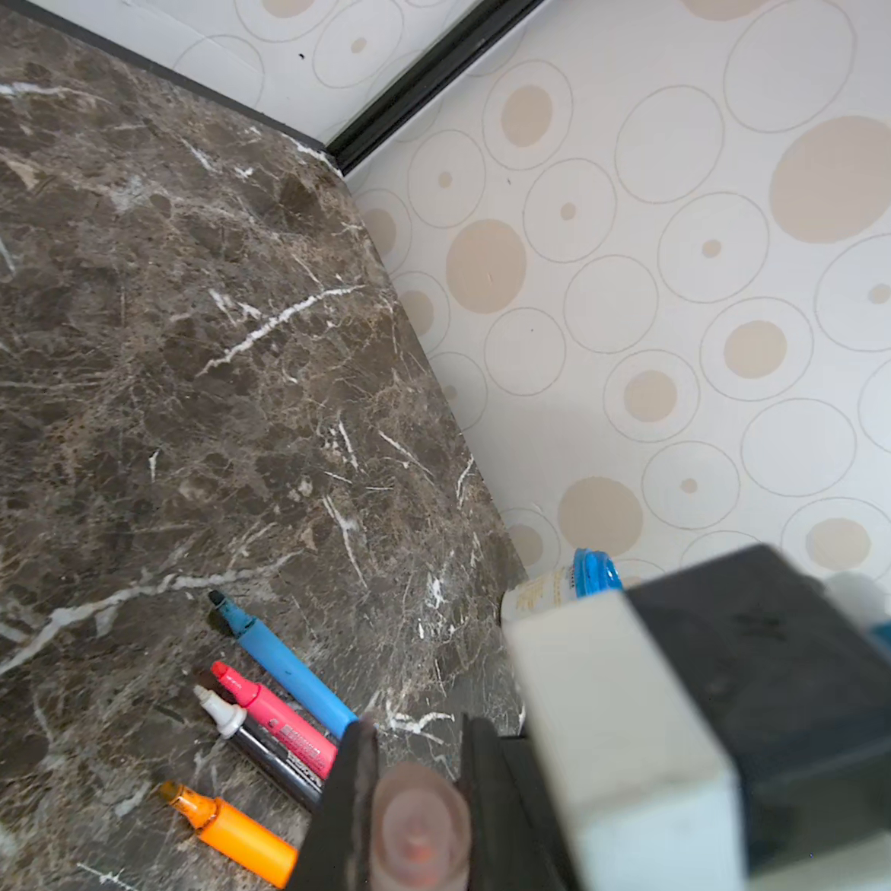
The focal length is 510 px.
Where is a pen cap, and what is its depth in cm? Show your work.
Location: (418, 829)
Opposite edges: (372, 837), (471, 837)
Size in pixels = 471 − 372 = 99 px
Actual size ≈ 1.3 cm
Depth = focal length × actual size / size in pixels = 510 × 1.3 / 99 = 6.7 cm
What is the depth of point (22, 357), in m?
0.233
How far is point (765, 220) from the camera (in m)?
0.525
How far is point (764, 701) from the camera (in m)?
0.062
